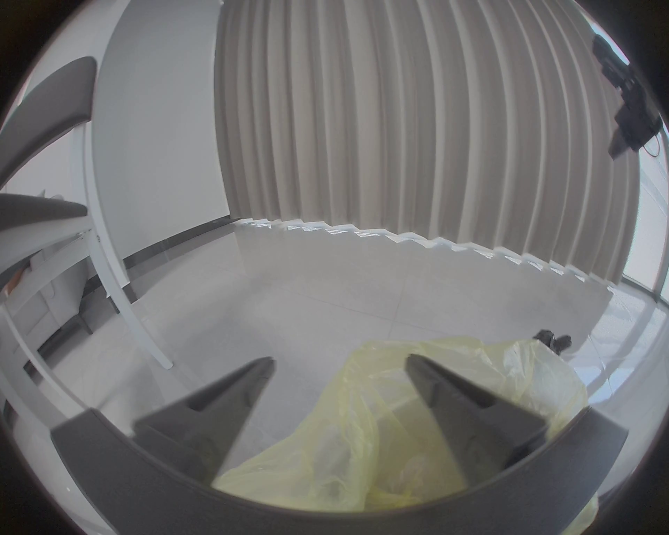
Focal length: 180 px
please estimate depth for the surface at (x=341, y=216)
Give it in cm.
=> 124.4 centimetres
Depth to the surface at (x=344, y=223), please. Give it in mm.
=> 1274 millimetres
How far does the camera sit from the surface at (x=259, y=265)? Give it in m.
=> 0.855 metres
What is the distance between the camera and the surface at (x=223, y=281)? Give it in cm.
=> 73.5 centimetres
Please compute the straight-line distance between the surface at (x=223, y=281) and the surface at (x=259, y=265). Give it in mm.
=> 191 millimetres
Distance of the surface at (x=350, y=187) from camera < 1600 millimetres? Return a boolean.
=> true
